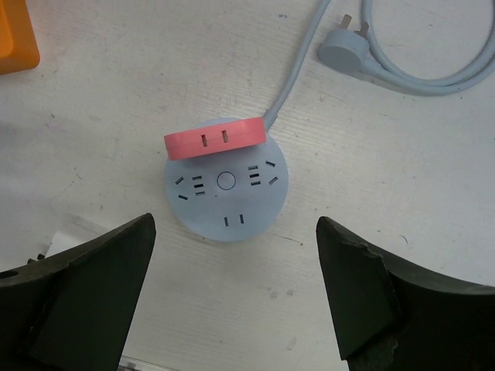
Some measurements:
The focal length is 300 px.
From the end effector fingertips to the pink plug block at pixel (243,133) it is 6.1 cm.
